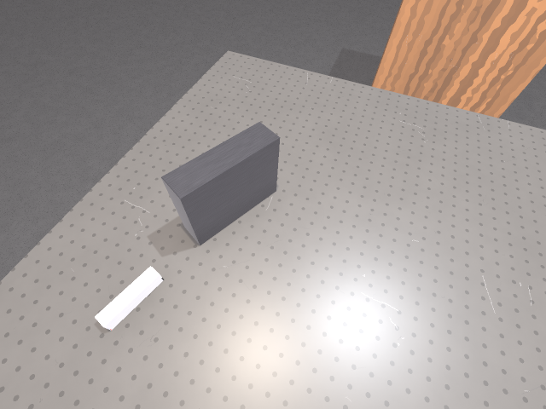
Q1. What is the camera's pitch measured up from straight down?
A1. 34°

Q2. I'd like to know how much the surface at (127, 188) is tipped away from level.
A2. 0°

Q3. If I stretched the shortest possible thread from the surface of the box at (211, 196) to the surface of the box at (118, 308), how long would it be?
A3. 6.4 cm

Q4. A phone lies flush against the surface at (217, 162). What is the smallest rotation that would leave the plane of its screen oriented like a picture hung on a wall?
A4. 90°

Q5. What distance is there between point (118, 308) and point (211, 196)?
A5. 16.9 cm

